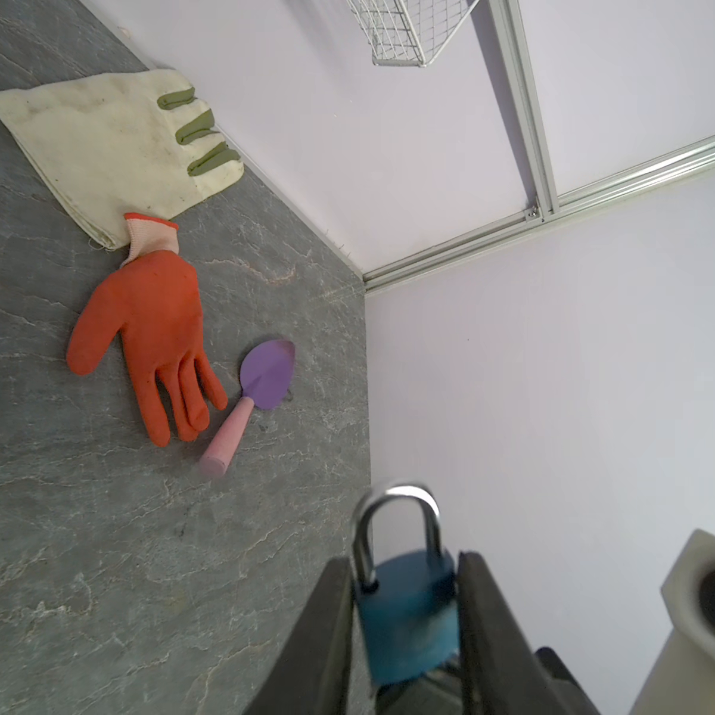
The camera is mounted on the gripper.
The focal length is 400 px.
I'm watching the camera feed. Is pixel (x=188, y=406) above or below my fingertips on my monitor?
above
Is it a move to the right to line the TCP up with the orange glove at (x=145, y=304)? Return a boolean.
false
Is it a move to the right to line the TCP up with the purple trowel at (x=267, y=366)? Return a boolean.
false
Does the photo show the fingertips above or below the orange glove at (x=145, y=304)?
below
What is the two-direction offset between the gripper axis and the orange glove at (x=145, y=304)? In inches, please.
8.9 in left, 1.5 in down
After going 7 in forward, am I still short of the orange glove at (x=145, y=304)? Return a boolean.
true
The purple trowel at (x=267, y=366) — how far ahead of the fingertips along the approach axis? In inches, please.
15.3 in
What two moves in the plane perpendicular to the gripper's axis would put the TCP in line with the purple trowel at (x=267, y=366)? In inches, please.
6.2 in left, 6.1 in down
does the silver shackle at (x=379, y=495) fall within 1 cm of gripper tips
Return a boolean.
false
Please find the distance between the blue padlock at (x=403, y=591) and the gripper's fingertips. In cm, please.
0.9 cm
